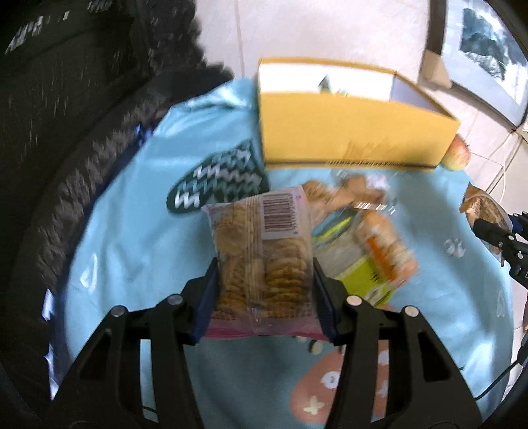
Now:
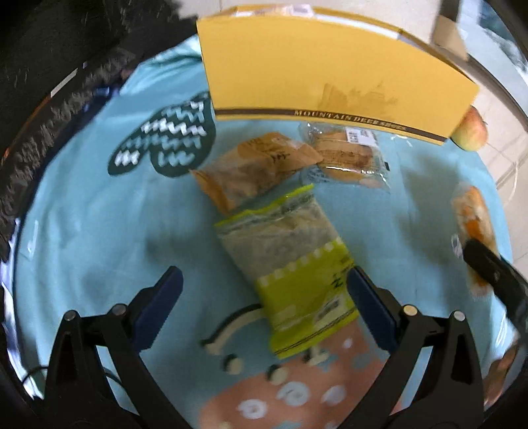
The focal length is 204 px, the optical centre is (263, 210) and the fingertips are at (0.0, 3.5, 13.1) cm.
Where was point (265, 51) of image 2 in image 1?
[310, 118]
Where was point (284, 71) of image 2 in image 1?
[322, 132]
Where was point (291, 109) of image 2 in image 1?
[324, 159]
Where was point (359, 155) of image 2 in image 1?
[376, 195]
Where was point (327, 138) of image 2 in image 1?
[353, 184]
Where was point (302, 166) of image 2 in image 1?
[340, 206]
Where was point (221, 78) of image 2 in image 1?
[275, 138]
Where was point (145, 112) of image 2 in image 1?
[188, 157]
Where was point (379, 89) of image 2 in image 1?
[385, 142]
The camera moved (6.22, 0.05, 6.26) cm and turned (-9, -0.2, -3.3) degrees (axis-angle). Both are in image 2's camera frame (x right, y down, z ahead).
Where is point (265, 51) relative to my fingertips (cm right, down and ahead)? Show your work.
Match in image 1: (310, 118)
Lens distortion: too large to triangulate
Depth by eye ≈ 13.9 cm
Right of the camera ≈ 0.2 cm
Down from the camera ≈ -13.9 cm
From the fingertips = (right, down, depth) - fingertips = (0.2, -13.9, 13.9) - (0.0, 3.5, 13.1) = (0.2, -17.4, 0.8) cm
Between the fingers? no
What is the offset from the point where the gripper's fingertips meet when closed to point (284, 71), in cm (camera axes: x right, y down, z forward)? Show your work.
Match in image 1: (322, 132)
Lens distortion: too large to triangulate
Depth by eye ≈ 15.6 cm
Right of the camera ≈ 2.0 cm
Down from the camera ≈ -12.8 cm
From the fingertips = (right, down, depth) - fingertips = (2.0, -12.8, 15.6) - (0.0, 3.5, 13.1) = (2.0, -16.3, 2.5) cm
Between the fingers? no
